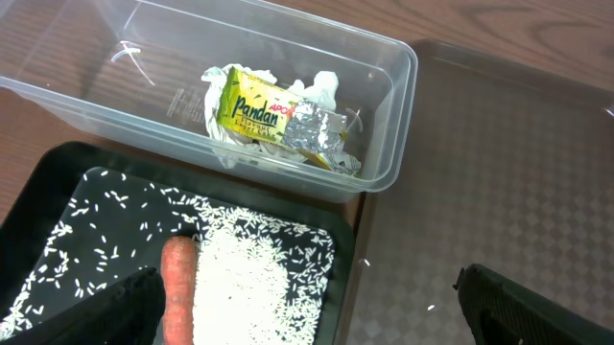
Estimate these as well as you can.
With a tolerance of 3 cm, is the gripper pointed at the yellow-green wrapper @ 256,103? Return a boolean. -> false
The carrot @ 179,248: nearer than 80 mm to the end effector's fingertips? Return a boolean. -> false
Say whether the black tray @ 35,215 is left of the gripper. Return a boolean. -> true
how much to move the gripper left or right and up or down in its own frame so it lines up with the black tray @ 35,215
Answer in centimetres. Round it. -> left: 23, down: 7
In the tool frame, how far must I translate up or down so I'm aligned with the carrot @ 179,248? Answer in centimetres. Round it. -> down: 10
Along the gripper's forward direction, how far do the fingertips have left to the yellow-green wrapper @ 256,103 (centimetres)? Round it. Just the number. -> 21
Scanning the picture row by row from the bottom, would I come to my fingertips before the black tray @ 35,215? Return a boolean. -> true
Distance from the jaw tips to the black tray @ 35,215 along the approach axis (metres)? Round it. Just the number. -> 0.14
